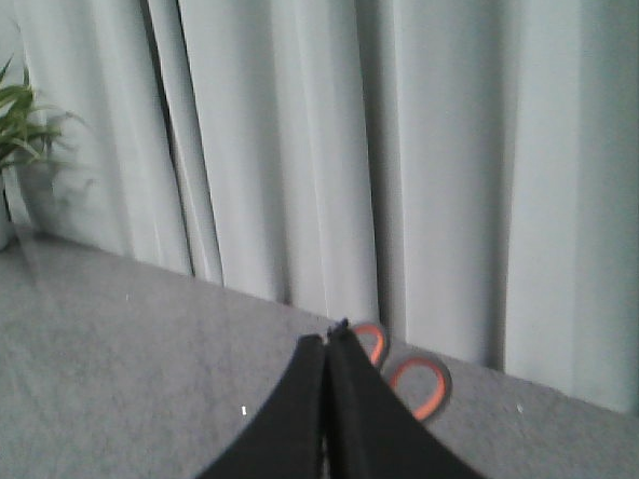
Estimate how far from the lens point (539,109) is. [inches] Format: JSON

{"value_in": 18.2}

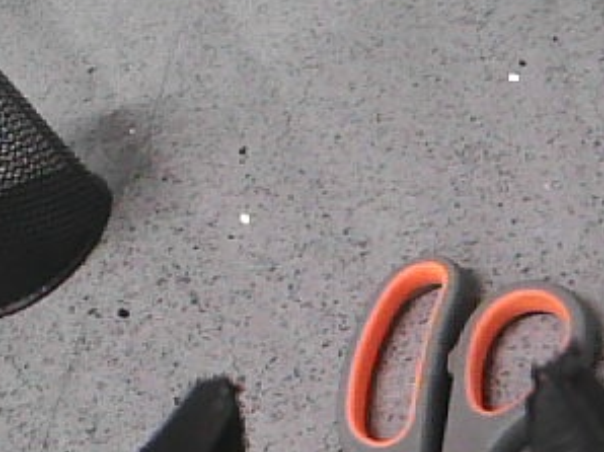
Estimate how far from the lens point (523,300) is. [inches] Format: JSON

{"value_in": 11.8}

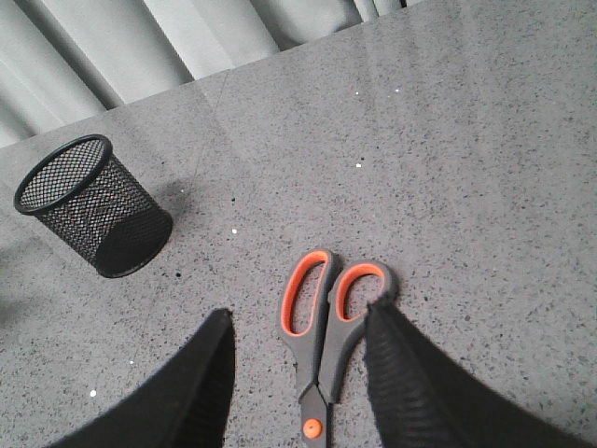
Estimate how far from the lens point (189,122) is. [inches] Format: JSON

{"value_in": 22.1}

